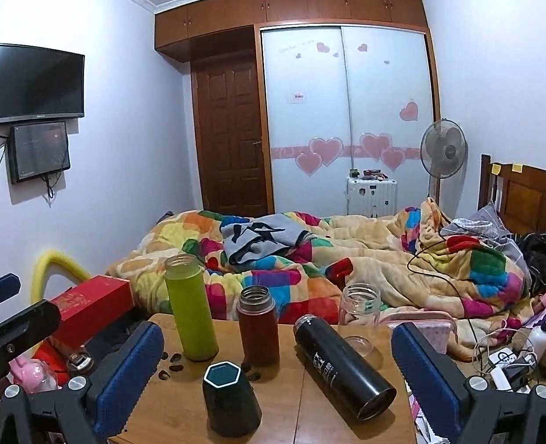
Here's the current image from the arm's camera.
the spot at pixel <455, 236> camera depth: 76 cm
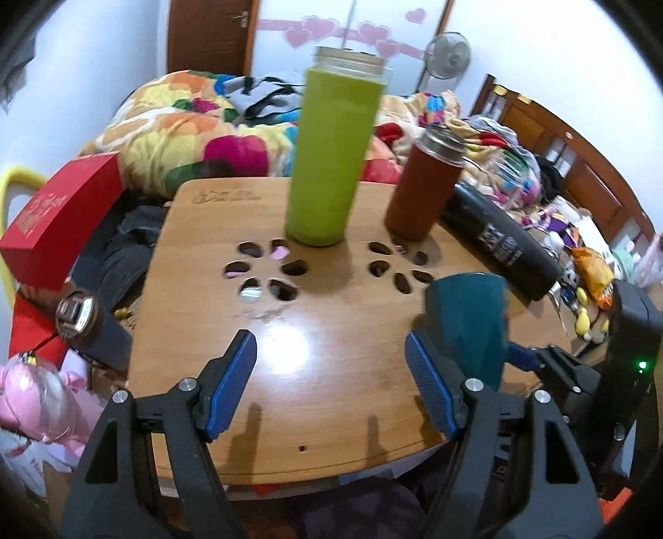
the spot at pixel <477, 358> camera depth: 14 cm
